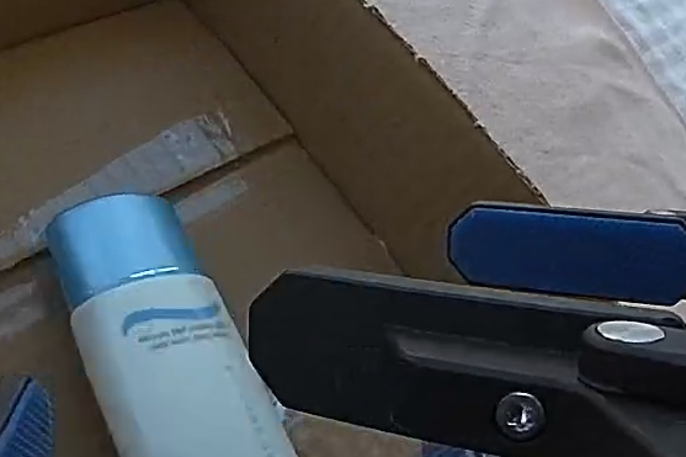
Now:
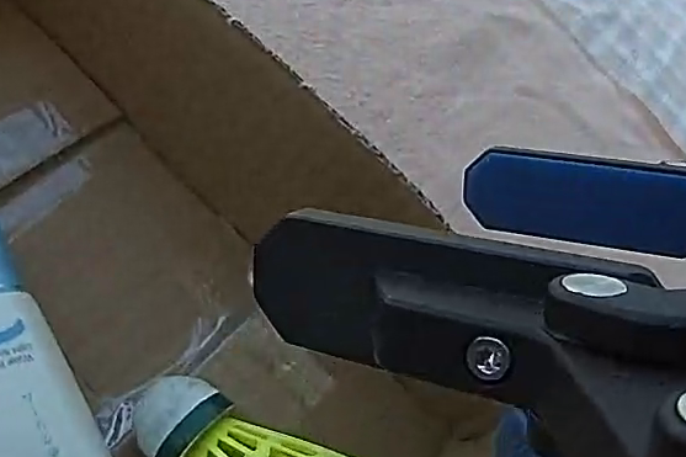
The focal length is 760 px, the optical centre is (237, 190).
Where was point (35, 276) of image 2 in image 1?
[213, 267]
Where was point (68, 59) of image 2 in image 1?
[245, 74]
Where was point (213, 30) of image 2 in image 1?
[399, 63]
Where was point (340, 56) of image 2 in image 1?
[479, 105]
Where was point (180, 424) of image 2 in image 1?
hidden
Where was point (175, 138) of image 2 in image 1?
[343, 159]
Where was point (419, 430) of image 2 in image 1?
hidden
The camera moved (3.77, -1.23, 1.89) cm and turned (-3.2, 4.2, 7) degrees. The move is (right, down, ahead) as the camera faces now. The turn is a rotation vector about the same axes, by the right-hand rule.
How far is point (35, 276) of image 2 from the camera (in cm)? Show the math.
Same point in image 1: (213, 267)
Lens distortion: small
Corrected for the turn = (213, 267) rotated by (3.2, -4.2, -7) degrees = (164, 230)
Disparity in x = 164 − 35 = 129 px
Pixels from centre = 164 − 237 = -73 px
Depth = (focal length × move right − pixels from centre × move ahead) ÷ disparity = (760 × 3.77 − (-73) × 1.89) ÷ 129 = (2865.2 − (-137.97)) ÷ 129 = 3003.17 ÷ 129 = 23.3 cm
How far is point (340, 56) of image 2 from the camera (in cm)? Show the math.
Same point in image 1: (479, 105)
Lens distortion: too large to triangulate
Depth ≈ 34.0 cm
